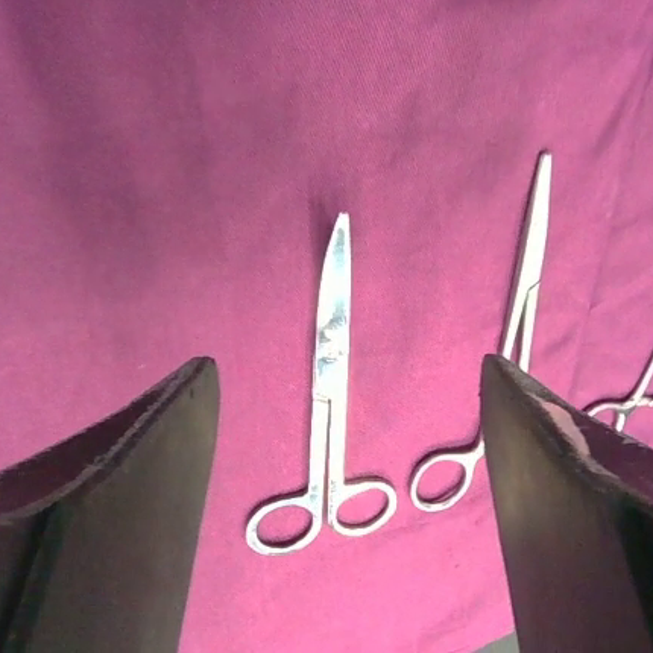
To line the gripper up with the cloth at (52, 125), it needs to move 6cm to the left.
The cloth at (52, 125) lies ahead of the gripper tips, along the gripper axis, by 4cm.
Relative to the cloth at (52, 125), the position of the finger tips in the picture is lower.
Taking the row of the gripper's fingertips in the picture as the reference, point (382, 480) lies below it.
